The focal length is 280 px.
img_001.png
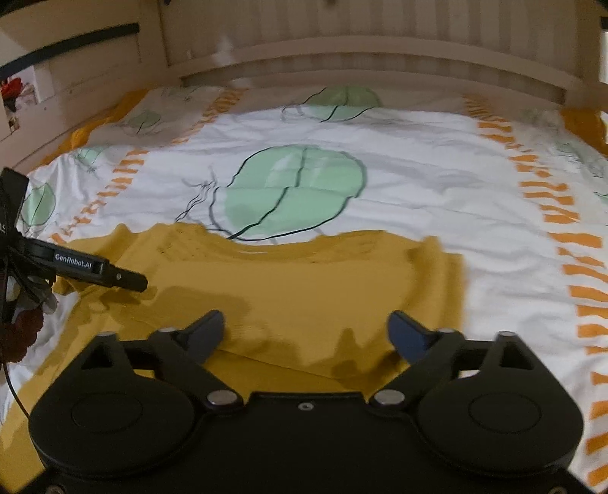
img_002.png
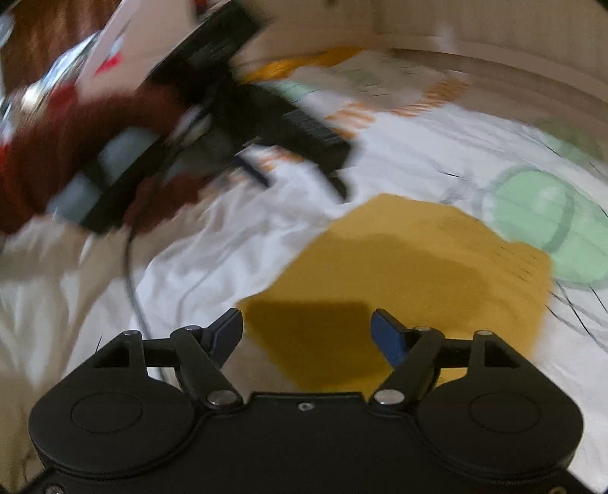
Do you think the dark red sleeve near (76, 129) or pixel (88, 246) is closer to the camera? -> That's the dark red sleeve near (76, 129).
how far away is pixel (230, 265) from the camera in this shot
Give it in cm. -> 26.0 cm from the camera.
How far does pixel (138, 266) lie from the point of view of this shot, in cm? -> Pixel (138, 266) sits about 25.5 cm away.
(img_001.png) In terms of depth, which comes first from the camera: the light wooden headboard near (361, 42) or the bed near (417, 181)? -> The bed, I think.
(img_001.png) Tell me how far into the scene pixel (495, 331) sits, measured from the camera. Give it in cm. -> It's 18.9 cm away.
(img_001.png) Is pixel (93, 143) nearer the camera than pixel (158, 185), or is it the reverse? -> Closer: pixel (158, 185)
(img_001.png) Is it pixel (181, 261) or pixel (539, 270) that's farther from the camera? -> Pixel (181, 261) is farther.
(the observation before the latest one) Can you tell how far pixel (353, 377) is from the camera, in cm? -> Close to 18.0 cm.
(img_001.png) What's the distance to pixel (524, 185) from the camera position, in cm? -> About 32.6 cm.
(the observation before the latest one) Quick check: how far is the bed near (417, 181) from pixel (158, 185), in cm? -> It's about 45.6 cm.
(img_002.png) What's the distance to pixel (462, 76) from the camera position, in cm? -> Approximately 79.0 cm.
